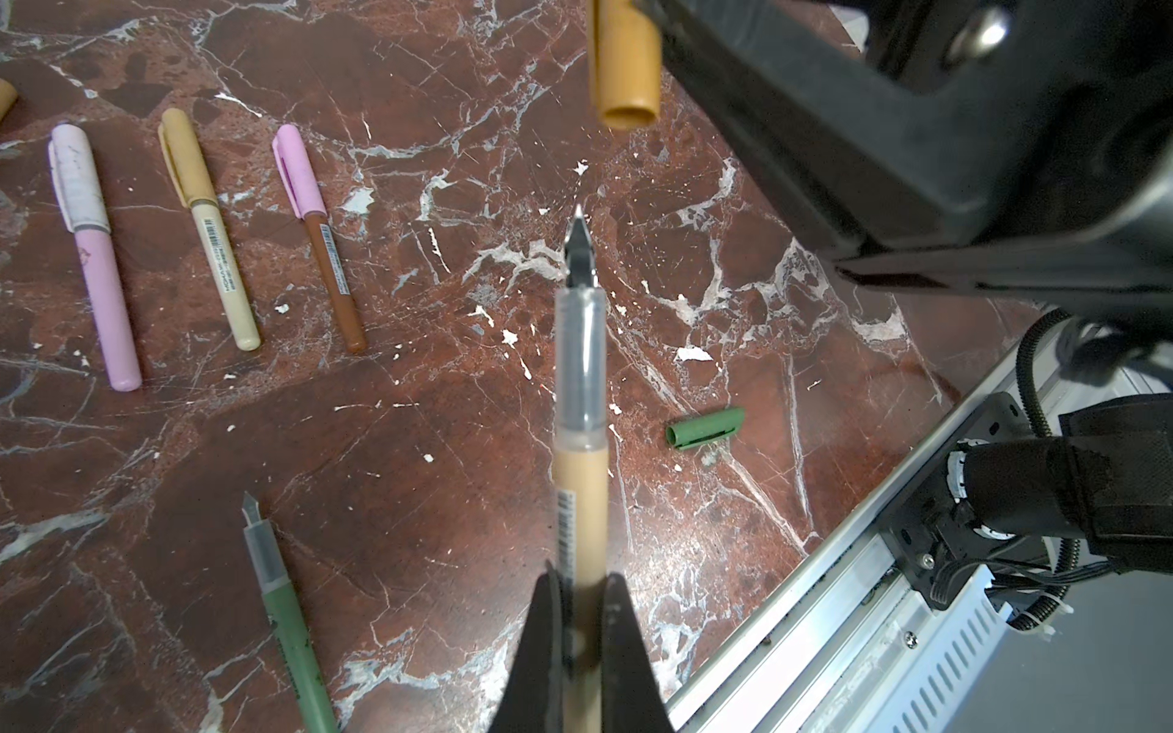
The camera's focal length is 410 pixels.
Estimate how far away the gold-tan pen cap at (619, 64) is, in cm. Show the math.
Real span ≈ 1.5 cm
Edges: (589, 65), (662, 64)
Apparent span = √((662 - 589)² + (65 - 64)²) = 73 px
Depth = focal length × real span / apparent span = 410 × 1.5 / 73 = 8.4 cm
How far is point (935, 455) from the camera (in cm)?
33.3
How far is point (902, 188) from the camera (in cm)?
6.6
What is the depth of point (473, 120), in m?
0.30
